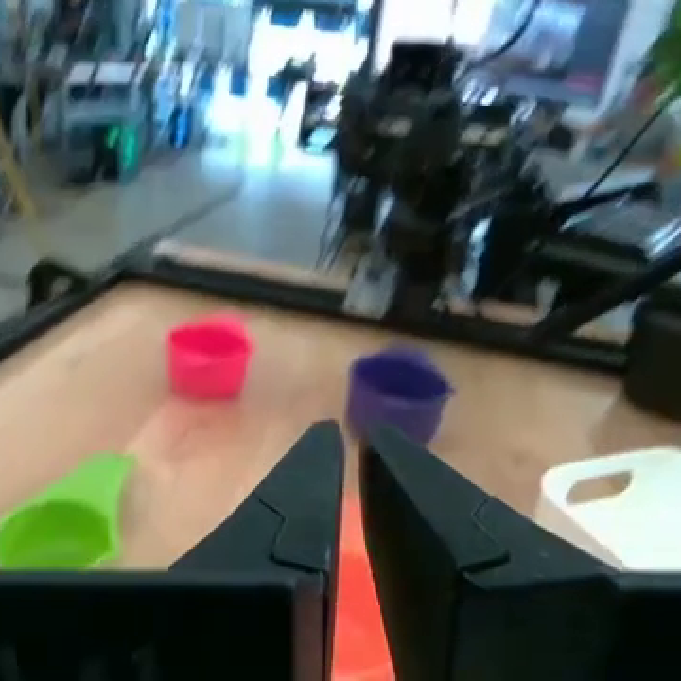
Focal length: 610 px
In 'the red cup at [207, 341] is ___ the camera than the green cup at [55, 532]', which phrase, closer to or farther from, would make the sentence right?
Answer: Farther from
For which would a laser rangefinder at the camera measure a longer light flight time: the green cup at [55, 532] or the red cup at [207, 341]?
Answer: The red cup
